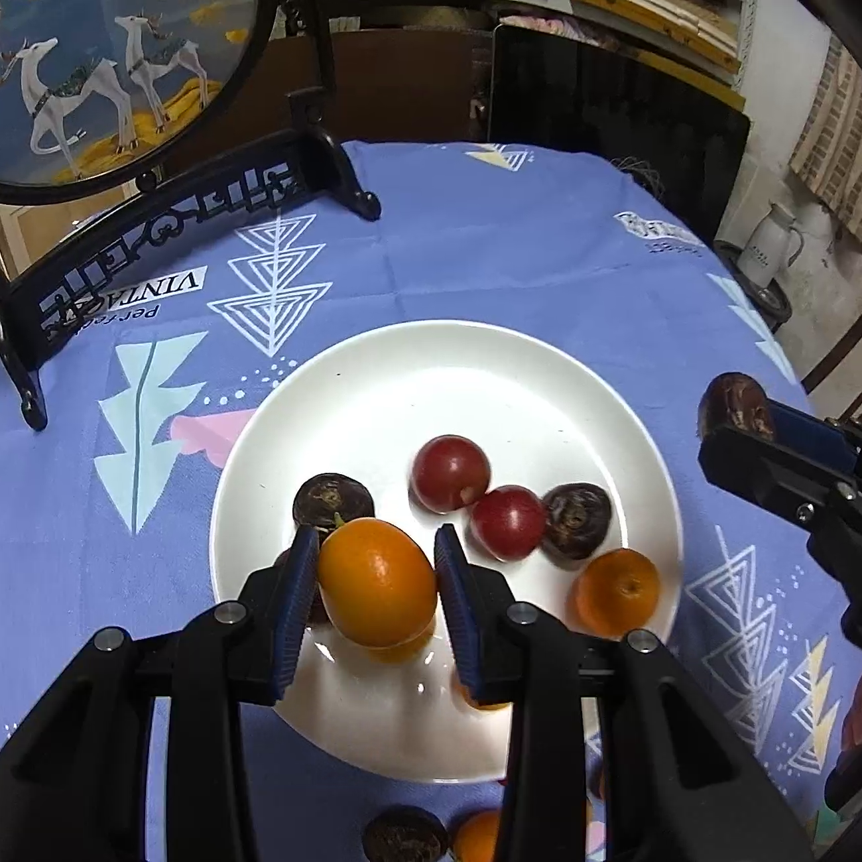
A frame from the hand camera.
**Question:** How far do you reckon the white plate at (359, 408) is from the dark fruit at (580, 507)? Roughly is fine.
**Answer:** 14 cm

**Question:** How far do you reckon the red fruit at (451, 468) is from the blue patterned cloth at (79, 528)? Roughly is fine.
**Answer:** 25 cm

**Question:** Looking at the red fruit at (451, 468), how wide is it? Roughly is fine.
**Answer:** 4 cm

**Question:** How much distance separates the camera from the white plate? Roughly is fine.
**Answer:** 24 cm

